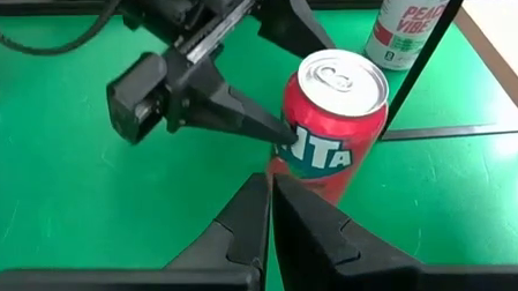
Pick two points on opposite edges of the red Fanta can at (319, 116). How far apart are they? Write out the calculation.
Physical size ~ 5.9 cm
Opposite edges: (284, 101), (374, 142)
Size in the image = sqrt((374 - 284)**2 + (142 - 101)**2) = 99 px
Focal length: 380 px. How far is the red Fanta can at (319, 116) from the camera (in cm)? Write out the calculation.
Distance = focal length * physical size / size in the image = 380 * 5.9 / 99 = 22.6 cm
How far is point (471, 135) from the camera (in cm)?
36.2
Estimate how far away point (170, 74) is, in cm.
20.2
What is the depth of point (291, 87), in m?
0.226
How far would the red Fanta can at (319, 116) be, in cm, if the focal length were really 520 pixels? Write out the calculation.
Distance = focal length * physical size / size in the image = 520 * 5.9 / 99 = 31.0 cm
